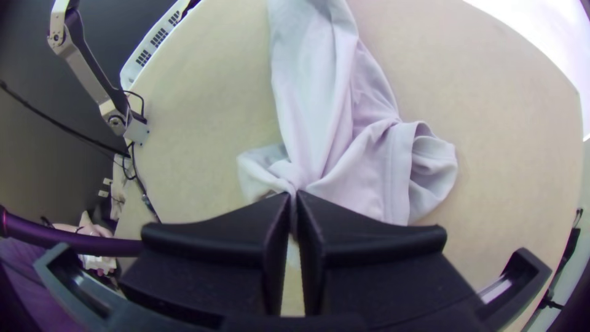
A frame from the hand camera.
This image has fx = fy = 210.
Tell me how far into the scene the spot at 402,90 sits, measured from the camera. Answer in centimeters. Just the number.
26.9

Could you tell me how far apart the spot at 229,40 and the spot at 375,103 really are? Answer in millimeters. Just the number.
377

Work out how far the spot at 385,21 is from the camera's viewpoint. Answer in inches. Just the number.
12.6

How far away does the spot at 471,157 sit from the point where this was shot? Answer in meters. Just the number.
0.206

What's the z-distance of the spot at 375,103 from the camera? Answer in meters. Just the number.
0.252

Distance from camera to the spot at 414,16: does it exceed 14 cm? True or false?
True

